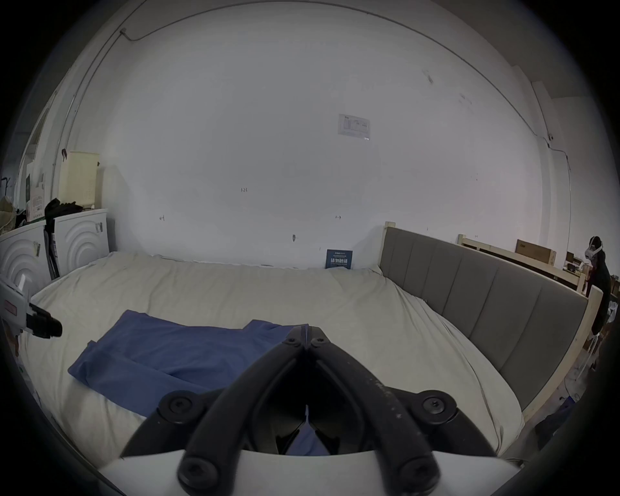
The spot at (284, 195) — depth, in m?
Approximately 1.098 m.
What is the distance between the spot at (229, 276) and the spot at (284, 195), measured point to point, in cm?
My estimate is 58.4 cm.
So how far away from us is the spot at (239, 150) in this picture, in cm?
100.3 cm or so.
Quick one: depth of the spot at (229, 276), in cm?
Roughly 85.8 cm from the viewpoint.
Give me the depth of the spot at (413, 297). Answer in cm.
The depth is 70.2 cm.
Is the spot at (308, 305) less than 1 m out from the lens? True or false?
true
